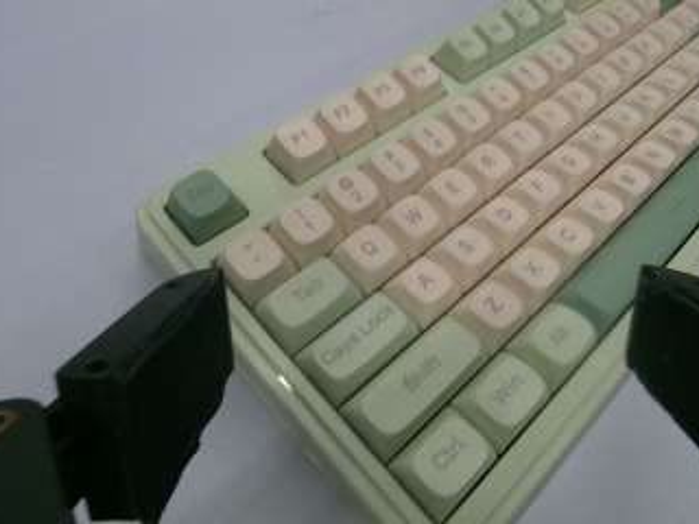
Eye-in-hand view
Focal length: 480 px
Q: To tow the green spacebar farther from the green Esc key near x=204, y=208, which way should the robot drag it, left or right?
A: right
Q: If this photo were flipped left to right, which half would the green Esc key near x=204, y=208 appear in, left or right?
A: right
